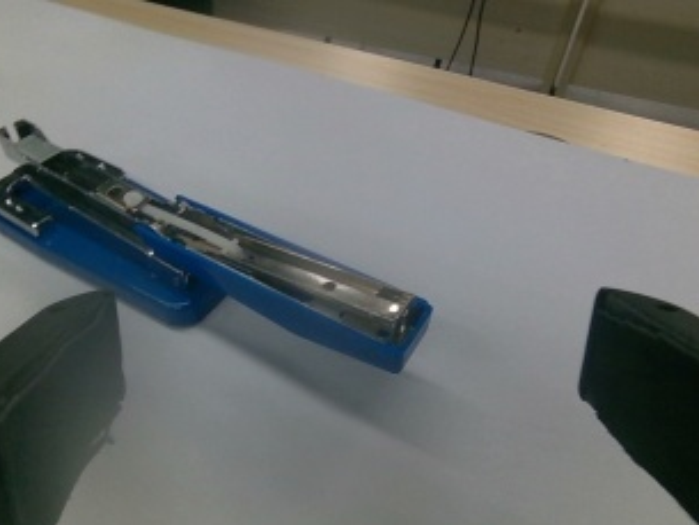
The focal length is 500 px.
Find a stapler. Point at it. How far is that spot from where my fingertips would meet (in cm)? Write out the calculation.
Where the fingertips would meet: at (345, 303), depth ≈ 11.2 cm
Stapler: at (200, 257), depth ≈ 17.9 cm
Ahead = object depth - fingertip depth = 17.9 - 11.2 = 6.7 cm
Right of the fingertips ≈ -4.7 cm
Down from the fingertips ≈ -1.2 cm
Distance = √(ahead² + right² + down²) = √(6.7² + (-4.7)² + (-1.2)²) = 8.3 cm
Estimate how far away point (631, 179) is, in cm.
26.1
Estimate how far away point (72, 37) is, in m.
0.407
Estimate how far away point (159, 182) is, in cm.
26.6
